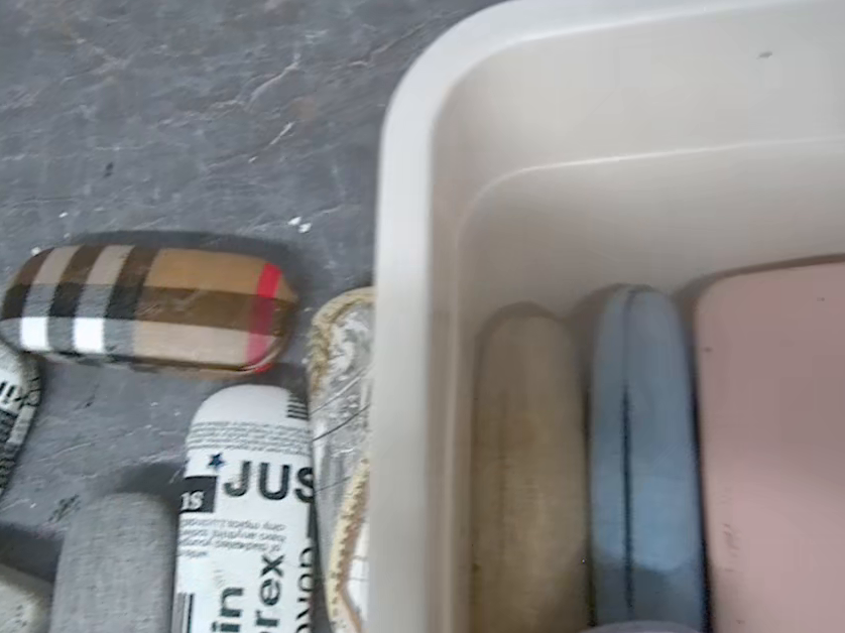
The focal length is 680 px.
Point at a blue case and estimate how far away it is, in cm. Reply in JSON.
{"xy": [645, 481], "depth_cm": 24.3}
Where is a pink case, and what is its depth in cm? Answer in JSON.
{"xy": [833, 582], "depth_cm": 22.3}
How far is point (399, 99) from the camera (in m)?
0.181
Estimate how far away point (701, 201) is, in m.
0.227
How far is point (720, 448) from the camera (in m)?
0.240
